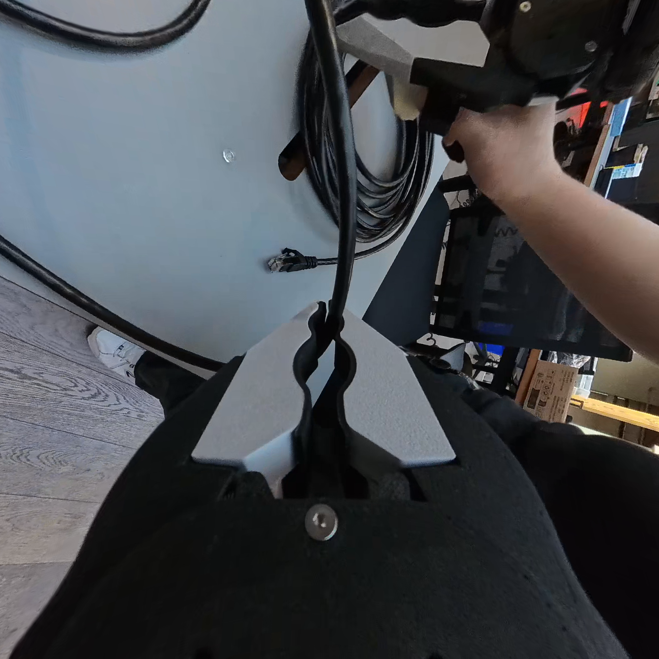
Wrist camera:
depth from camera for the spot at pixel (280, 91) Approximately 19.1 cm.
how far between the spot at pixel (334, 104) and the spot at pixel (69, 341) Approximately 91.1 cm.
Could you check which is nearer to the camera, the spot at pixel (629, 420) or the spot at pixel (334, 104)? The spot at pixel (334, 104).
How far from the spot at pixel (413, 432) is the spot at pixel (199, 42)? Approximately 22.0 cm.
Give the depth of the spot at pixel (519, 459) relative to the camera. Approximately 22.8 cm.
